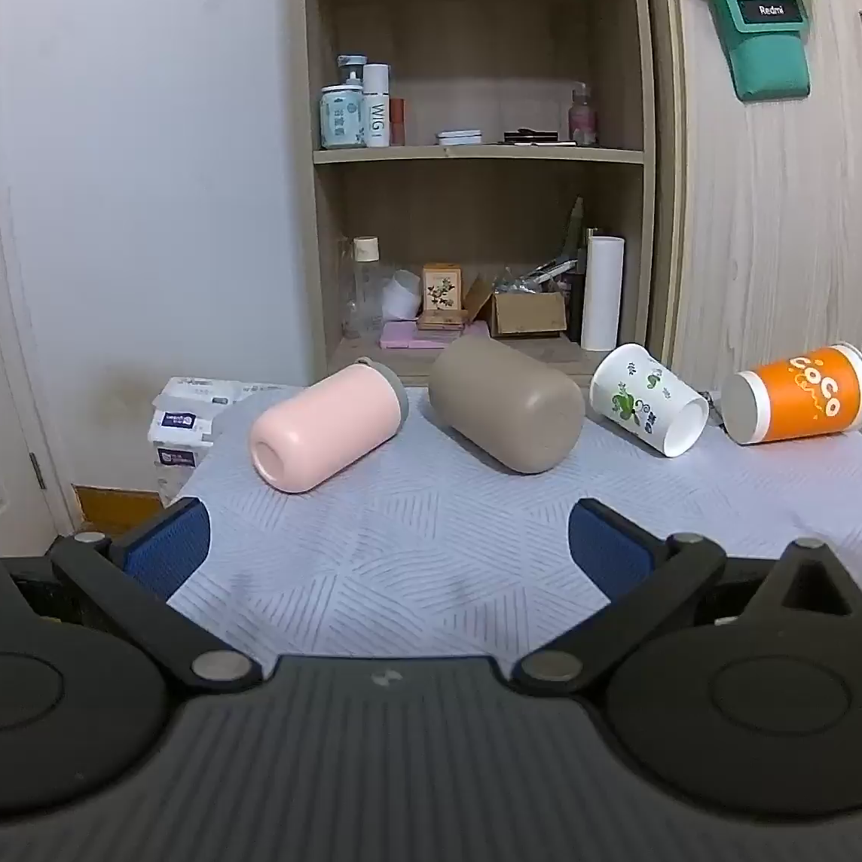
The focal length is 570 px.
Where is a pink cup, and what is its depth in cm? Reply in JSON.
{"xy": [328, 427], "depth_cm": 38.0}
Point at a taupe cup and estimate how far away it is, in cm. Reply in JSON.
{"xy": [506, 406], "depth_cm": 37.1}
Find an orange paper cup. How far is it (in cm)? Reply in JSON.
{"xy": [796, 395], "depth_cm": 37.1}
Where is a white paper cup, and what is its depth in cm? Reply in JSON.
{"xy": [649, 398], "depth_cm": 39.3}
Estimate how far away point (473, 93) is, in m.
0.940
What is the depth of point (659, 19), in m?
0.594
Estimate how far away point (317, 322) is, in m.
0.837
